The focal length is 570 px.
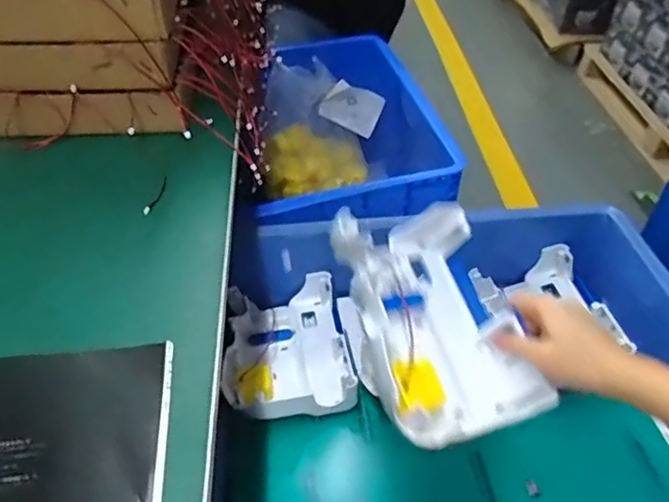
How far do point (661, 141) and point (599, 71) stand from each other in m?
0.388

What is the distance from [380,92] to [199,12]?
47.2 cm

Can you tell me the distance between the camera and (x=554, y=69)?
2167 millimetres

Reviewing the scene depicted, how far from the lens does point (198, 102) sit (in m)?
0.535

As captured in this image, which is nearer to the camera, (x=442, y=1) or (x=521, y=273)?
(x=521, y=273)

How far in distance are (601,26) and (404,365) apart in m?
2.063

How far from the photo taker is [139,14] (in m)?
0.452

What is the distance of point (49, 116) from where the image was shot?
0.502 meters

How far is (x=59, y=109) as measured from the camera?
0.499 m

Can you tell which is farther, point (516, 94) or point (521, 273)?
point (516, 94)

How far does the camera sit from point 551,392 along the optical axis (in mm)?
441

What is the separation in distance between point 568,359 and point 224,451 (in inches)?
13.98

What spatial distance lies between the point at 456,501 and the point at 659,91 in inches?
63.10

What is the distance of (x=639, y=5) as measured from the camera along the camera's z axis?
1772 millimetres

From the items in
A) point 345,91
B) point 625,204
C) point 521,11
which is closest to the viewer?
point 345,91

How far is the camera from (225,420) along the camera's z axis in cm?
60.9

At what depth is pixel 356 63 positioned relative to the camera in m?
0.971

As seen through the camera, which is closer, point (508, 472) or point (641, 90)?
point (508, 472)

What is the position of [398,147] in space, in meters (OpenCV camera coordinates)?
(0.111, -0.182, 1.001)

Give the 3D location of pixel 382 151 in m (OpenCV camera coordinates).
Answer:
(0.086, -0.177, 1.015)

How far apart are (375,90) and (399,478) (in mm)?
634

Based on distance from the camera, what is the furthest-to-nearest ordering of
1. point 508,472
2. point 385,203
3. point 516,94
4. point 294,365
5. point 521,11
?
point 521,11, point 516,94, point 385,203, point 294,365, point 508,472

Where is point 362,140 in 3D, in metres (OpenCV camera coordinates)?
(0.050, -0.197, 1.010)
